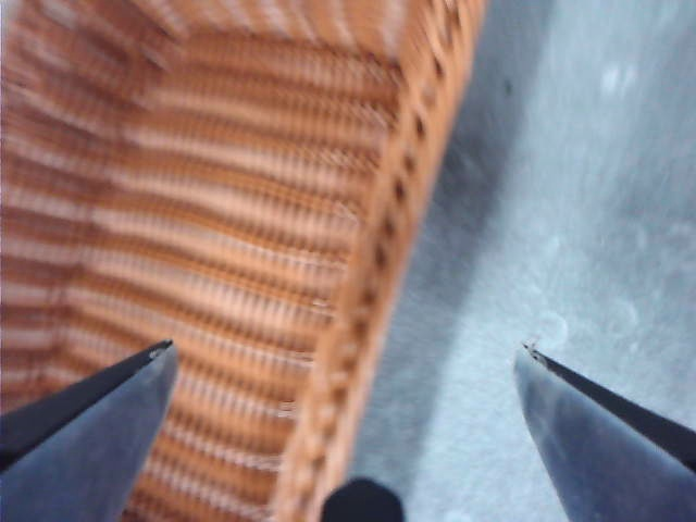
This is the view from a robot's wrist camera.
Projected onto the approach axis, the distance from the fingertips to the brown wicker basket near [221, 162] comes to 0.113 metres.
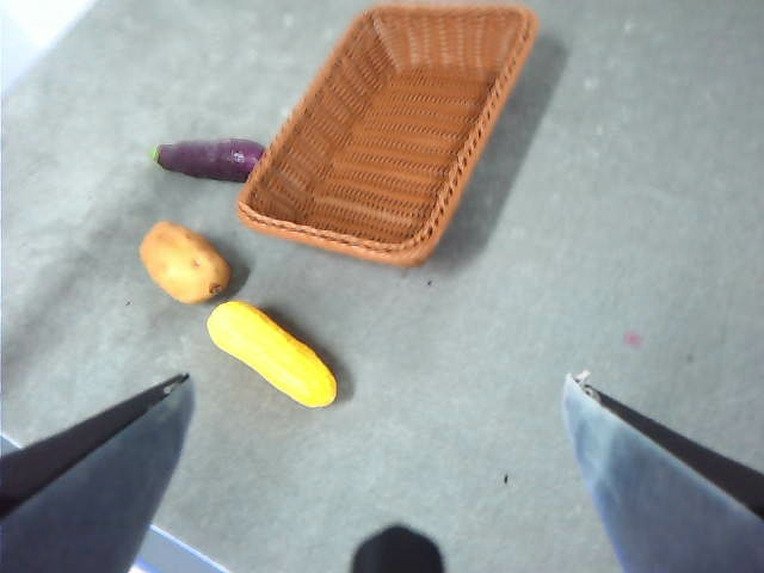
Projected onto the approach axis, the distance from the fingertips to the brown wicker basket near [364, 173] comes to 0.406 metres.
